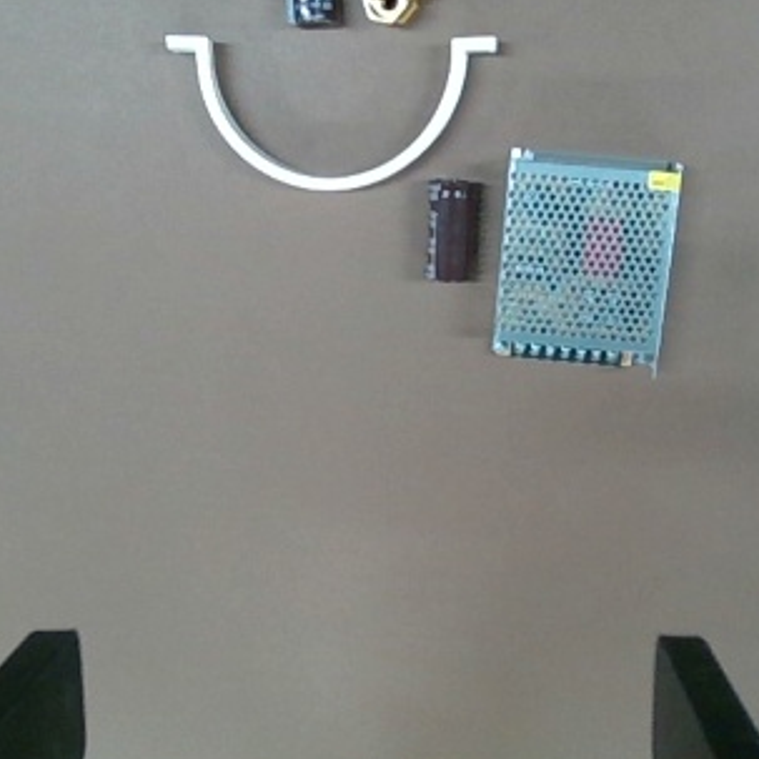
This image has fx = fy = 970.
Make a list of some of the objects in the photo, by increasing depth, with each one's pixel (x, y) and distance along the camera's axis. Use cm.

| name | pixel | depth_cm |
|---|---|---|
| metal power supply | [587, 246] | 58.0 |
| white curved bracket | [201, 48] | 58.1 |
| black cylindrical capacitor | [454, 206] | 58.7 |

